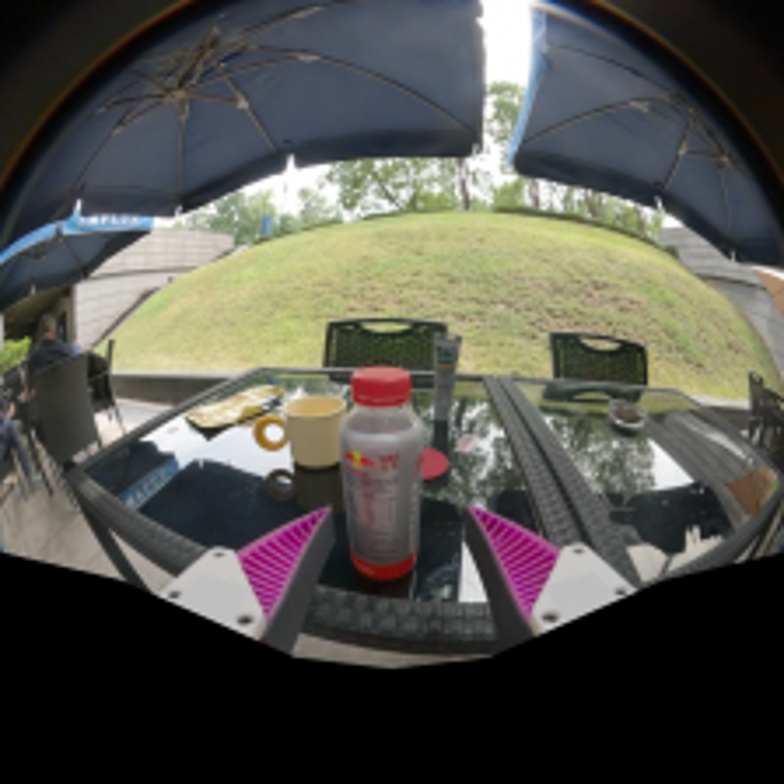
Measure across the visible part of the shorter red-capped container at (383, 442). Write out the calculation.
Real size ~ 5.5 cm
Edge pixels: (344, 474), (421, 474)
Apparent size = 421 - 344 = 77 px
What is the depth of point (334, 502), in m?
0.343
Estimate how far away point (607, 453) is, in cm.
42.1
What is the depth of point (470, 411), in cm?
63.0
